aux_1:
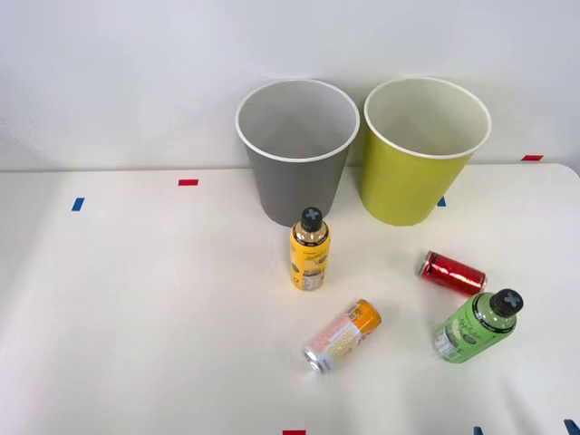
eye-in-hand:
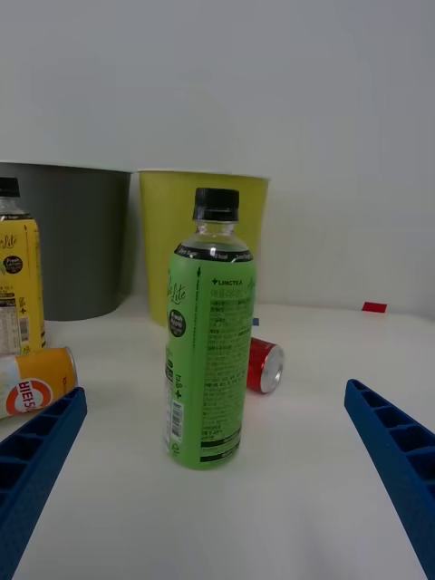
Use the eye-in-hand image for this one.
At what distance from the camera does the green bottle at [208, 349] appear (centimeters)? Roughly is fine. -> Somewhere near 24cm.
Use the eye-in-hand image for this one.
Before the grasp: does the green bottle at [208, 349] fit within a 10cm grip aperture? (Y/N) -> Y
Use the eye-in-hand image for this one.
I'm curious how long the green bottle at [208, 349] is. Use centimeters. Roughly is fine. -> 20cm.
